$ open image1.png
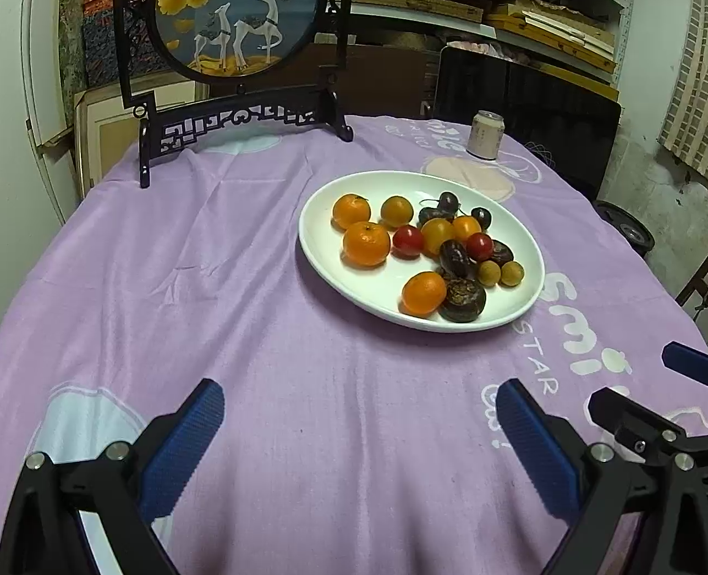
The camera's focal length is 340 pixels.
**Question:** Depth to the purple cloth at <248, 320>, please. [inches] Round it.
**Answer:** 10

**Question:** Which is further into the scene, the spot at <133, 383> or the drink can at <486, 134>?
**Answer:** drink can at <486, 134>

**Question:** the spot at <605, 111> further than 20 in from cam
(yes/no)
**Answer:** yes

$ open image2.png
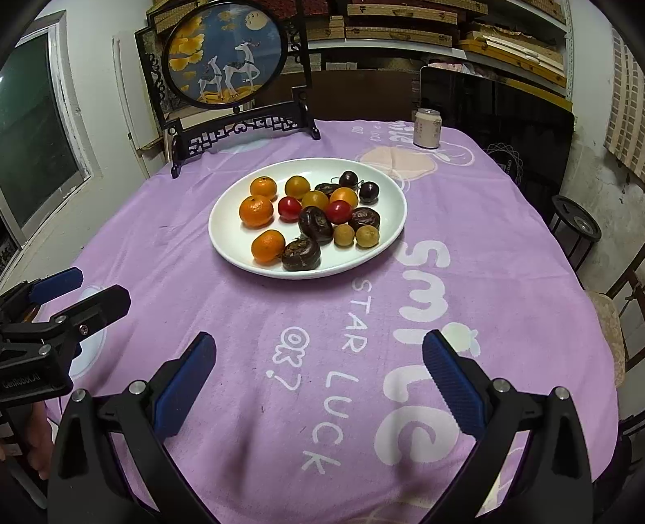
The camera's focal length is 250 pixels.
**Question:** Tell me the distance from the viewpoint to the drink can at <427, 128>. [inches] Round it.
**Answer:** 19

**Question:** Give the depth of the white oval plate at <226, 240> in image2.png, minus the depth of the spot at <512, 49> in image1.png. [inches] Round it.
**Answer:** -32

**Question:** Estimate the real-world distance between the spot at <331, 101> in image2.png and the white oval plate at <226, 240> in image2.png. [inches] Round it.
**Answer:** 44

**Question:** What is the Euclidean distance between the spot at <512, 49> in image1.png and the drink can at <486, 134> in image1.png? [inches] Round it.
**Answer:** 41

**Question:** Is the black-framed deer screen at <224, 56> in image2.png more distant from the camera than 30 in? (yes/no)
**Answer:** no

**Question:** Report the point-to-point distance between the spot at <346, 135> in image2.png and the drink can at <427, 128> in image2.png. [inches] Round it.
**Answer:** 8

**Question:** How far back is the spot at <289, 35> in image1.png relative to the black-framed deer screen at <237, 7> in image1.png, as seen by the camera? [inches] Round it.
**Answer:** 3

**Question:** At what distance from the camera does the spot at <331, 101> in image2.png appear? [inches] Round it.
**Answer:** 43

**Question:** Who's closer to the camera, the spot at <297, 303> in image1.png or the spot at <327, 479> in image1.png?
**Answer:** spot at <327, 479> in image1.png

